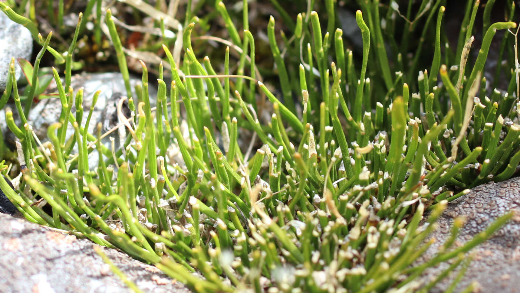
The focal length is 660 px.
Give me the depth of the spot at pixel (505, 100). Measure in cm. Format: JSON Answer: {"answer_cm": 13.6}
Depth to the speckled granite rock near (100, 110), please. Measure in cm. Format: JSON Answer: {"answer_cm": 15.2}
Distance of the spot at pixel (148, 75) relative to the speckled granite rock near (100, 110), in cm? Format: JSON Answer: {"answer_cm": 1.9}
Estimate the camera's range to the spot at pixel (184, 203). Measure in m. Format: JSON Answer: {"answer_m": 0.127}
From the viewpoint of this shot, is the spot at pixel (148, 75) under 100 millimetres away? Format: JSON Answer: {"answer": false}
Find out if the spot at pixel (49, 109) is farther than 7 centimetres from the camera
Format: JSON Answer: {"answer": true}
